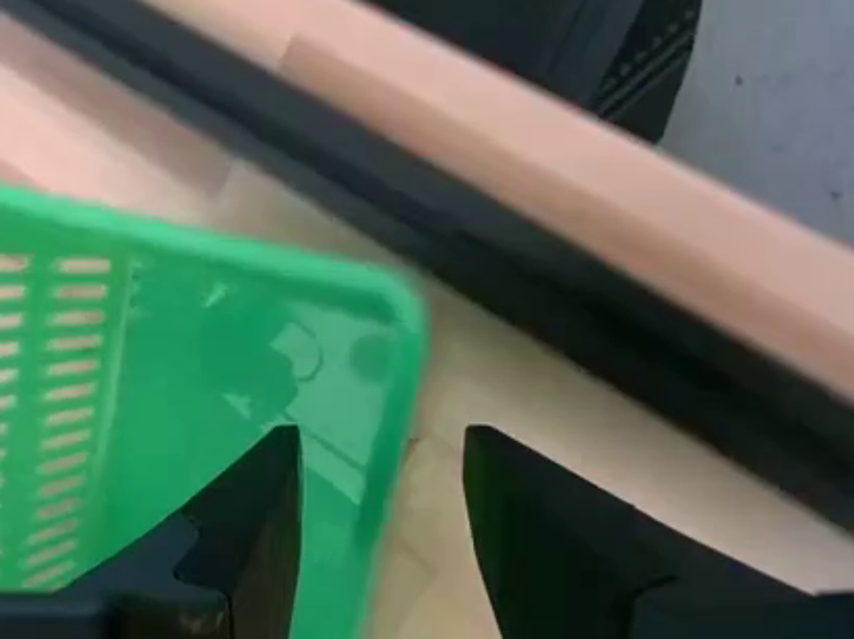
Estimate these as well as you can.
Prompt: aim check on the loose green basket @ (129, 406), tolerance 5 cm
A: Yes
B: No
Response: B

Prompt: Compute the x-y correction (tool frame, no approach) needed to point the gripper at the black frame rail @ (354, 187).
A: left 0.5 cm; down 3.4 cm
B: left 0.5 cm; up 3.4 cm
Response: B

Prompt: How far is the loose green basket in front of your fingers, counting only the direction they point?
A: 13.5 cm
B: 8.1 cm
Response: B

